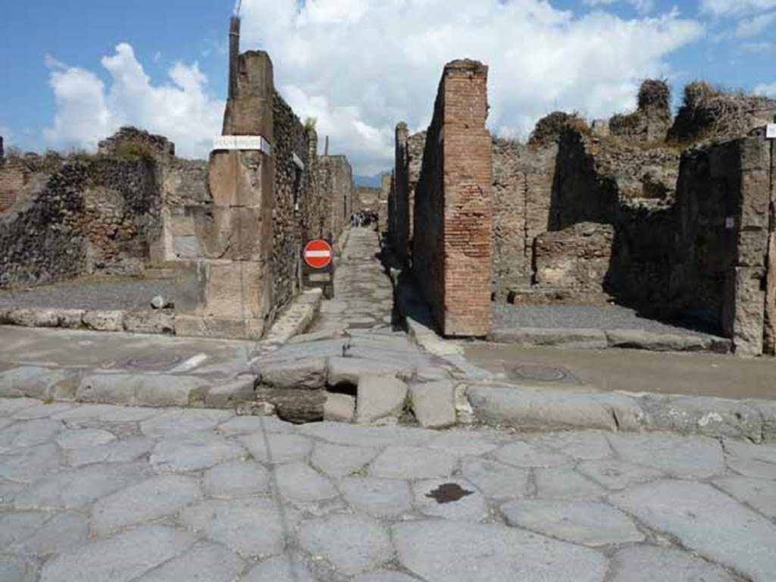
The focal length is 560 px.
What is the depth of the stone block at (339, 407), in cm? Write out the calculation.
Opposite edges: (323, 407), (355, 407)
Real size ≈ 25.1 cm
Apparent size = 355 − 323 = 32 px
Distance from the camera = focal length × real size / apparent size = 560 × 25.1 / 32 = 439.2 cm
